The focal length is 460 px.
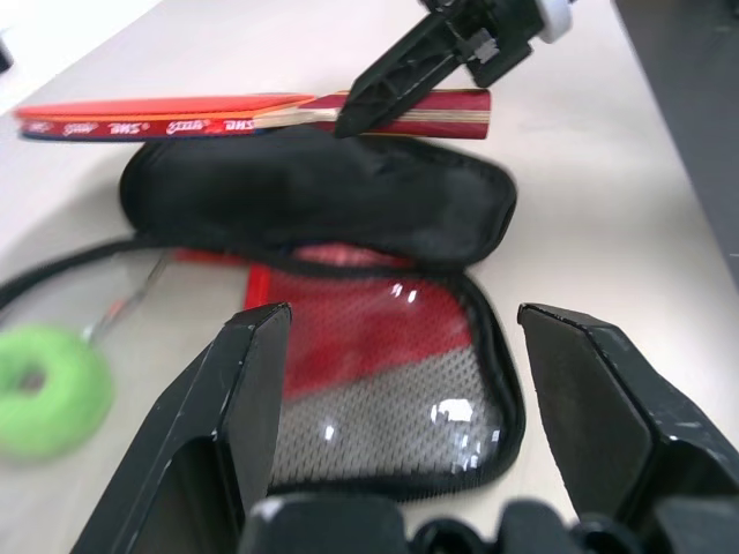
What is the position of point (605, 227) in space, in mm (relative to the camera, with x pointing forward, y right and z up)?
(254, 132, 29)

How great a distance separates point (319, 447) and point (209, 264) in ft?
0.403

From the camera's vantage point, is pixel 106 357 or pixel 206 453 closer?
pixel 206 453

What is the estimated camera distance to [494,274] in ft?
0.774

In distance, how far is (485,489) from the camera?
0.550 ft

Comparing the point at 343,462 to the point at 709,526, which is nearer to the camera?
the point at 709,526

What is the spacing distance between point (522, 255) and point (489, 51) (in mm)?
103

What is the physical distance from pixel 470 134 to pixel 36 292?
246mm

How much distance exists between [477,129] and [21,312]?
25.4 centimetres

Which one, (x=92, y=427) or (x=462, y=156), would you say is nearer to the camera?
(x=92, y=427)

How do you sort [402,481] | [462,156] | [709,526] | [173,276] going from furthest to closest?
[462,156] > [173,276] > [402,481] > [709,526]

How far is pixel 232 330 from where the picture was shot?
0.078 meters

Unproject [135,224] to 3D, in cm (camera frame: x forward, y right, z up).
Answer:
(26.9, -13.9, 3.2)

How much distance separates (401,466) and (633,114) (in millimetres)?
308

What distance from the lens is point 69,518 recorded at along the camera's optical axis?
0.551 ft

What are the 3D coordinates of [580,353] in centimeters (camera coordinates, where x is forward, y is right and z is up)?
(7.7, 3.6, -1.3)

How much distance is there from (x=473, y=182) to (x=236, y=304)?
0.156 metres

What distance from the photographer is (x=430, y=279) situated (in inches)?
8.73

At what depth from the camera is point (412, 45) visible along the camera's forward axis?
201 mm

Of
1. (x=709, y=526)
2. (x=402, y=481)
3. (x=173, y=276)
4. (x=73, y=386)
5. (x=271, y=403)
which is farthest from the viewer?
(x=173, y=276)

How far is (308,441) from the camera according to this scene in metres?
0.177

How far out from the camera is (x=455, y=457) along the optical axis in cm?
17.0

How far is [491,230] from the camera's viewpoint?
24.3 centimetres
